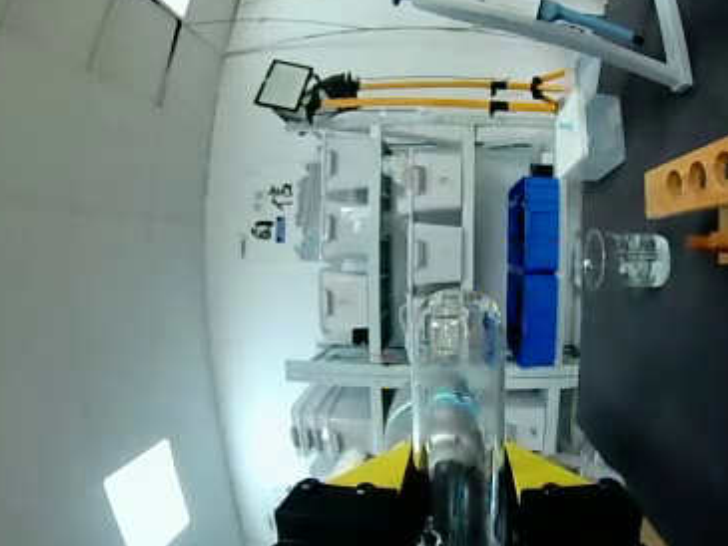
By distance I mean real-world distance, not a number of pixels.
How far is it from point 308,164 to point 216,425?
1858mm

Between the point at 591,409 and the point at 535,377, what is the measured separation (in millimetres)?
1234

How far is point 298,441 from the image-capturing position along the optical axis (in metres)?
2.038

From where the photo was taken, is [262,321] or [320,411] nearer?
[320,411]

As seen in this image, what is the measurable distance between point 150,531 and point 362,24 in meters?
3.280

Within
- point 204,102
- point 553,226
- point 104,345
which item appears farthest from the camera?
point 204,102

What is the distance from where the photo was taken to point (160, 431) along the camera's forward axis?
2150 mm

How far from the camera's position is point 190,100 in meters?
2.385

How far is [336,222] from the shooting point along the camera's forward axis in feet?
6.436

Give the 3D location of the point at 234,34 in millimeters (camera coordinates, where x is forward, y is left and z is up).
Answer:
(2658, 1049, 1726)

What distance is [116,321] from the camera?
1.899 m

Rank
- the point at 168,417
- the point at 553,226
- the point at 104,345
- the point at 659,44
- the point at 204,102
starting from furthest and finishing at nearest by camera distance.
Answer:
the point at 204,102 > the point at 168,417 > the point at 104,345 > the point at 553,226 > the point at 659,44

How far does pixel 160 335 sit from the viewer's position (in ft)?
7.403

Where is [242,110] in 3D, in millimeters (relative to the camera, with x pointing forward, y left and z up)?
(2636, 867, 1083)

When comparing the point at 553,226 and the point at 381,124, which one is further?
the point at 381,124

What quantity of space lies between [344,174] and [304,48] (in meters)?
1.242

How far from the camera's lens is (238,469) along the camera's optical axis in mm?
2746

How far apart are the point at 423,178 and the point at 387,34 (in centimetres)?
129.1

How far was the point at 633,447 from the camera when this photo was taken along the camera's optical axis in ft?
1.361

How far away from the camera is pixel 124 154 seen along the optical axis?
6.232 feet

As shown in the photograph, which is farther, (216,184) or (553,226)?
(216,184)

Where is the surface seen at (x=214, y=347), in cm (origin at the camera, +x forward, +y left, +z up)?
(272.9, 104.1, -48.6)

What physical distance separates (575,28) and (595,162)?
0.240 metres
